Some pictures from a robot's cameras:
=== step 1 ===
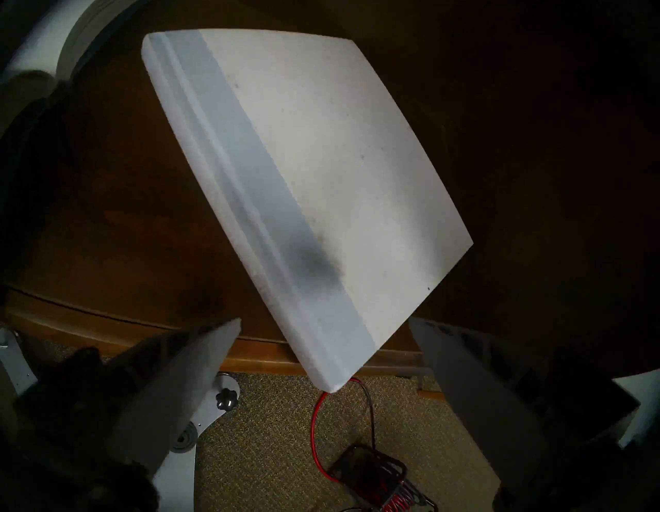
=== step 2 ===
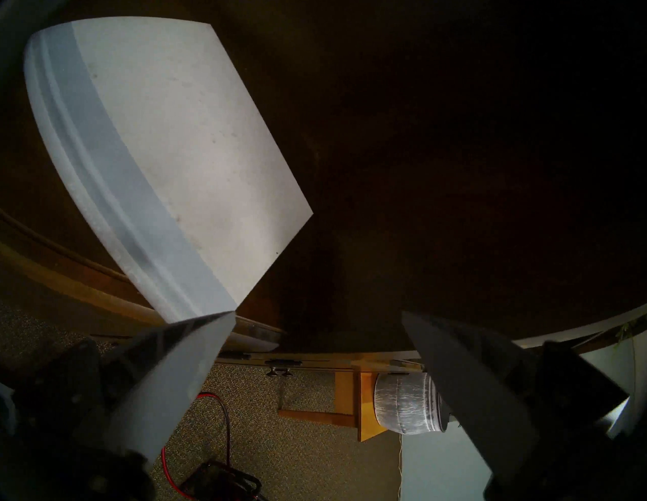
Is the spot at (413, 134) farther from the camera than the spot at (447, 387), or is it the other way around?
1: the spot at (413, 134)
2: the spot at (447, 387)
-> 1
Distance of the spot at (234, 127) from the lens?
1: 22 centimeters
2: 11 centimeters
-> 1
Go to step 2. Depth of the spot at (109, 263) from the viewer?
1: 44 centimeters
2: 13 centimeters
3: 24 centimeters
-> 2
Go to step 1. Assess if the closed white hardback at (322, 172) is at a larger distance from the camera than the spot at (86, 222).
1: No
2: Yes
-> 2
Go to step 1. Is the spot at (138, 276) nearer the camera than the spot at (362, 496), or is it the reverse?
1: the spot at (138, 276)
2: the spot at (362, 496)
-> 1
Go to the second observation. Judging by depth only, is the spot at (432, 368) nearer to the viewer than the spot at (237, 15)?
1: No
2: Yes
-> 2
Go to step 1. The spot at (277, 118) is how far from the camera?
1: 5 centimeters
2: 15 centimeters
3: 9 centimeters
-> 2
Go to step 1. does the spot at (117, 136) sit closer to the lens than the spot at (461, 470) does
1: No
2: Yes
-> 2
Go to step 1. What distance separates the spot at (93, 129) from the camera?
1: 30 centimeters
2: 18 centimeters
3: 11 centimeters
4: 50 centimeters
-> 3
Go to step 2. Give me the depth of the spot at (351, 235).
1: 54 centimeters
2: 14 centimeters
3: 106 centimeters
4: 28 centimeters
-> 4
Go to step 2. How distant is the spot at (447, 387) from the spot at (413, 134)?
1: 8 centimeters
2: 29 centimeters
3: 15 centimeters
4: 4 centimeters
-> 2
